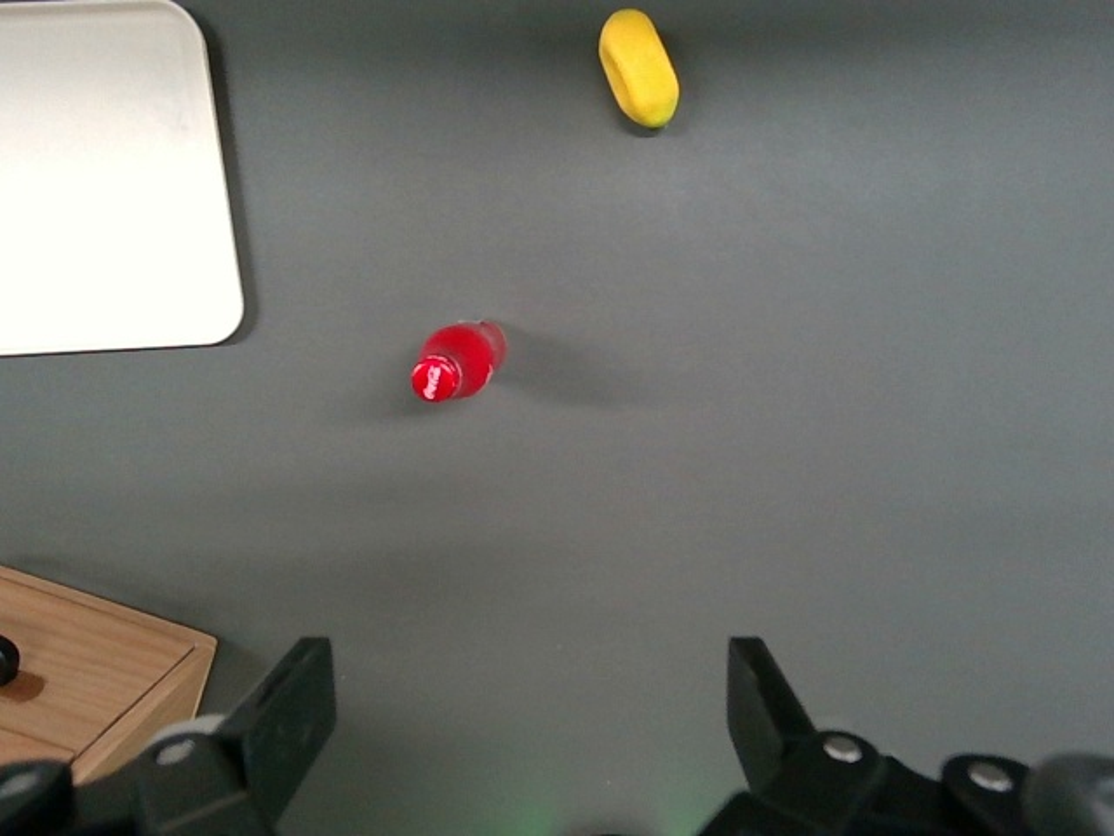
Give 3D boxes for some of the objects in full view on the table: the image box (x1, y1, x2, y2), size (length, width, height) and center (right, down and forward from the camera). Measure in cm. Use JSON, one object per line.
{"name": "red bottle", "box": [411, 322, 507, 402], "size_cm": [4.5, 4.0, 18.1], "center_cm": [-6.4, -4.8, 49.4]}
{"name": "yellow mango", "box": [599, 9, 679, 129], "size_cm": [7.9, 4.4, 7.0], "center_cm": [5.9, -25.8, 50.5]}

